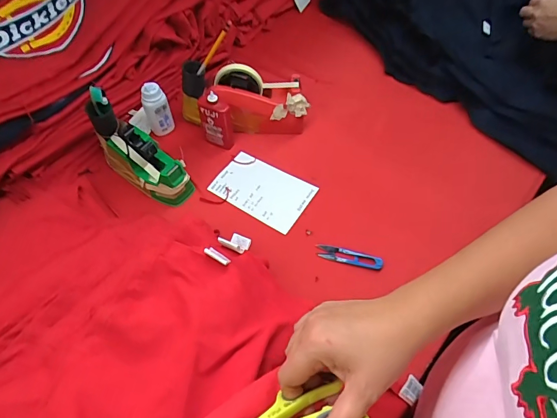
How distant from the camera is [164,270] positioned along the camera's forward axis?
19.52 inches

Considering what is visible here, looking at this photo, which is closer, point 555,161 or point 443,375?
point 443,375

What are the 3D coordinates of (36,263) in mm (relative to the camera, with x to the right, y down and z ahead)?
(-337, 77, 550)

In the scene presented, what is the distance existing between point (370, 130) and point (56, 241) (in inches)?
22.84

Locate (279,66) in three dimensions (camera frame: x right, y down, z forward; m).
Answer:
(0.003, -0.306, 0.848)

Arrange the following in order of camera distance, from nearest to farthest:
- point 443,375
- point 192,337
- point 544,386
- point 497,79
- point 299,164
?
1. point 544,386
2. point 443,375
3. point 192,337
4. point 299,164
5. point 497,79

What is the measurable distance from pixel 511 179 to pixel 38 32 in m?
0.874

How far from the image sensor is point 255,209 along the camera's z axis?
26.38 inches

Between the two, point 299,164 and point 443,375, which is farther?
point 299,164

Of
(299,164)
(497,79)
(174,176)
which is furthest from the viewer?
(497,79)

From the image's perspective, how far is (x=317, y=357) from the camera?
0.336 m

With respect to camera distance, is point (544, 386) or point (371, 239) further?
point (371, 239)

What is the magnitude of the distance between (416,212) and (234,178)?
33.4cm

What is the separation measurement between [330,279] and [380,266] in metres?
0.081

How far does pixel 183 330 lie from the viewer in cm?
45.5

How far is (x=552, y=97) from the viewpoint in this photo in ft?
2.498

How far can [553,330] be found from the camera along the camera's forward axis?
0.239 metres

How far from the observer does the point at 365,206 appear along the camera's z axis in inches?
27.58

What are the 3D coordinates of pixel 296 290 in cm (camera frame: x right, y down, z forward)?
(2.6, 11.8, 56.8)

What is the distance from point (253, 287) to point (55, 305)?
0.825 ft

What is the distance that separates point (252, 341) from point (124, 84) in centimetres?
52.3

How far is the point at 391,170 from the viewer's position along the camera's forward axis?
0.749 m

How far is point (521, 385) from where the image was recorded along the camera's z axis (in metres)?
0.249
